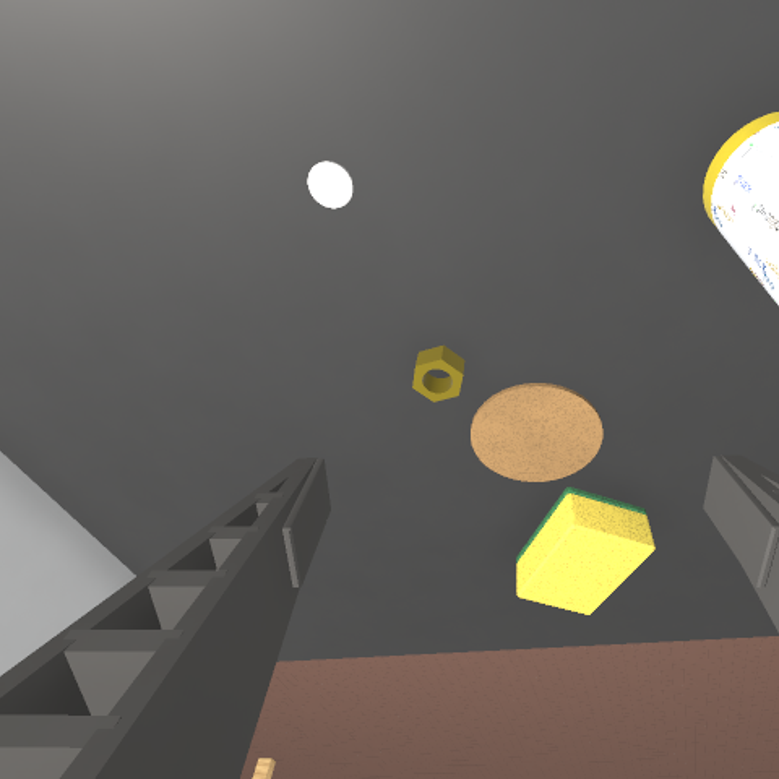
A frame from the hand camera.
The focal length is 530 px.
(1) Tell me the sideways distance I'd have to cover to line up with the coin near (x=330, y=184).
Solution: 3.4 in to the left
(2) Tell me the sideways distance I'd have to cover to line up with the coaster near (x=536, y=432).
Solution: 1.7 in to the right
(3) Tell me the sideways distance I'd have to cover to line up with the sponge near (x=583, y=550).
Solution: 3.3 in to the right
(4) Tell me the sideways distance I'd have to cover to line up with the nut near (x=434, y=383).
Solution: 1.3 in to the left
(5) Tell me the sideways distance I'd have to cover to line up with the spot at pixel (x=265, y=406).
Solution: 6.4 in to the left
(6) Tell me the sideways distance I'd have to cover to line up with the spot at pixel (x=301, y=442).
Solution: 5.6 in to the left
